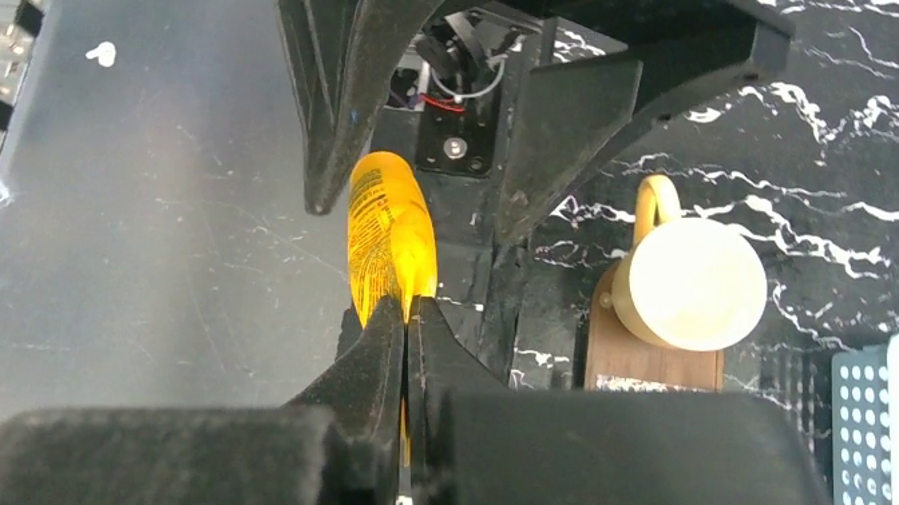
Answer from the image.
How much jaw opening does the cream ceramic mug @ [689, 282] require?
3.3 inches
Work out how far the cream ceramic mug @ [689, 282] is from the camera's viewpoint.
14.2 inches
